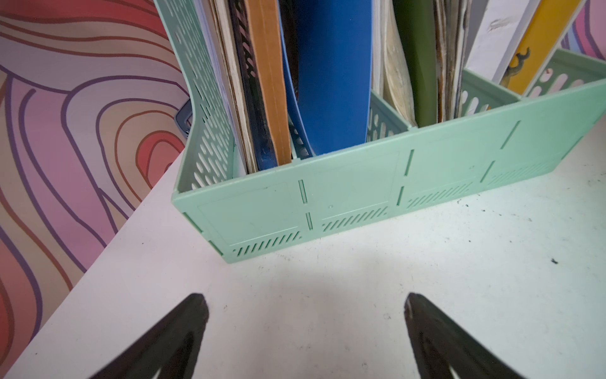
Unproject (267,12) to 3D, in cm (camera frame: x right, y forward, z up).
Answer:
(-1.6, 9.6, 7.4)

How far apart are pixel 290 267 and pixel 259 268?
0.092ft

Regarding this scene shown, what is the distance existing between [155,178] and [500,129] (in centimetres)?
42.0

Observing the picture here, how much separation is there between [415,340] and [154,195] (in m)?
0.305

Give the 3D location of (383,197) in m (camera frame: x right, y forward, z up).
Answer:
(0.067, 0.176, -0.008)

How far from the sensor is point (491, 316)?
14.2 cm

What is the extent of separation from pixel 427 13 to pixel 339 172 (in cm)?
11.3

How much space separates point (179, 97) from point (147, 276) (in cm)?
30.2

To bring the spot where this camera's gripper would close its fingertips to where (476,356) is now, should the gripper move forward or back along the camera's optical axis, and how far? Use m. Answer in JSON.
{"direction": "back", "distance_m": 0.035}

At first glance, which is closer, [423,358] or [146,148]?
[423,358]

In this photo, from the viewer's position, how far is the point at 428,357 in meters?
0.081

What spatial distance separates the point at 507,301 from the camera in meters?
0.147

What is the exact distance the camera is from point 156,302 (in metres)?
0.184

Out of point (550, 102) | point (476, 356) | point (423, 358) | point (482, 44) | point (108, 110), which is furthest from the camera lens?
point (108, 110)

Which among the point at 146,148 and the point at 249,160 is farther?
the point at 146,148

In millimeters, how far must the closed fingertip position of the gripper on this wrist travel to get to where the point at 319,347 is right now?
75

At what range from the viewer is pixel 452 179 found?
0.587 feet

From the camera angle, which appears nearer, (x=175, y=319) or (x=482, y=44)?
(x=175, y=319)

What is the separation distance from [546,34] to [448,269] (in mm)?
185

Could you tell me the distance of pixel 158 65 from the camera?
0.340 meters

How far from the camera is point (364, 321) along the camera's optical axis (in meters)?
0.152

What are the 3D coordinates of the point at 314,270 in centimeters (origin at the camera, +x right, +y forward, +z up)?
(0.9, 18.1, -6.7)

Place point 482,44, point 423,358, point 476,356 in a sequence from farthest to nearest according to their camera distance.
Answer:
point 482,44 → point 423,358 → point 476,356

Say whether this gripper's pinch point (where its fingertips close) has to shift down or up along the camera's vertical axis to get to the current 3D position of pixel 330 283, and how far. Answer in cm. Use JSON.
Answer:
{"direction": "down", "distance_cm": 2.3}

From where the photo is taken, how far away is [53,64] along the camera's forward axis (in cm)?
22.2

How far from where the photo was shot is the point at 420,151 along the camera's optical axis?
5.89 inches

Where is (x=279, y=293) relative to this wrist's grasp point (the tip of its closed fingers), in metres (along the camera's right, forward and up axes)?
(-0.020, 0.078, -0.031)
